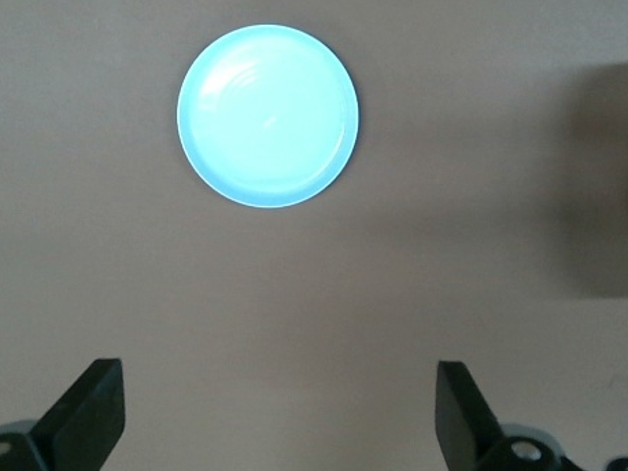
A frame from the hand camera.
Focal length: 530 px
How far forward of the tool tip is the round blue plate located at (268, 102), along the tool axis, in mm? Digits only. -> 399
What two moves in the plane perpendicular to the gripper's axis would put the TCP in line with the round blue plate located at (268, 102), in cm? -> 3.7 left and 11.8 up
